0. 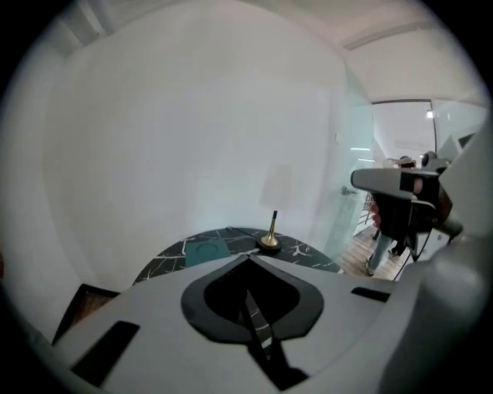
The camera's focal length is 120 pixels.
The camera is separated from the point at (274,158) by 626 millimetres.
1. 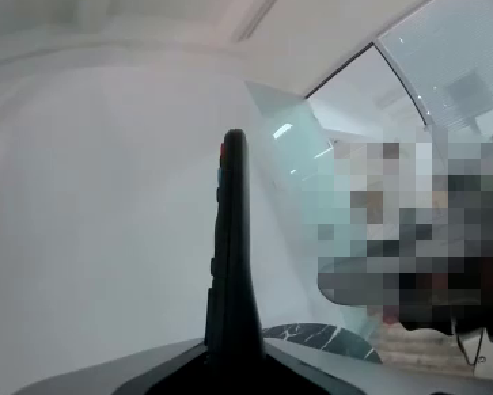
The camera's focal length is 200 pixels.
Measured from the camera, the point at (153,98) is 1132 millimetres away.
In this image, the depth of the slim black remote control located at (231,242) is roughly 72 millimetres.
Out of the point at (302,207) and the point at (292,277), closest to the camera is the point at (292,277).
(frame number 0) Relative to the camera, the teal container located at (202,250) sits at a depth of 350 millimetres.
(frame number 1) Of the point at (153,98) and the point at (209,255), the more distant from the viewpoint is the point at (153,98).
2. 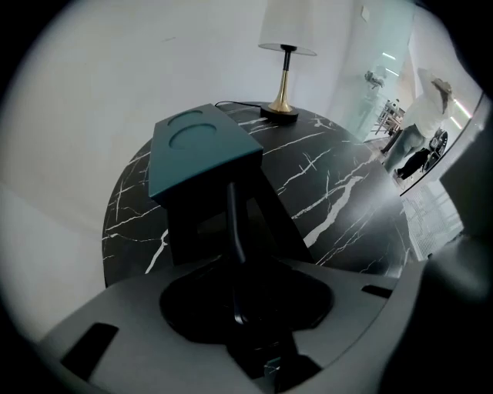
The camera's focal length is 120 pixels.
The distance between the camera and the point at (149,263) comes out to 121 millimetres.
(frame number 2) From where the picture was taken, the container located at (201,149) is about 136 millimetres away.
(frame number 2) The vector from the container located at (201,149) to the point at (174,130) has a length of 93 millimetres.
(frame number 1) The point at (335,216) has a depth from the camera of 1650 millimetres.
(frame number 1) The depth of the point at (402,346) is 1033 millimetres.
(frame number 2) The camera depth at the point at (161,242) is 138 millimetres.
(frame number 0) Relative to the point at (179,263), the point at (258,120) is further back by 193 millimetres.
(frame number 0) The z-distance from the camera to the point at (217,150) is 511 millimetres.
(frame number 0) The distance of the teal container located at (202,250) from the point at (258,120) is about 636 millimetres.
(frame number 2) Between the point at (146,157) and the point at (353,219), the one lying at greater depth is the point at (146,157).
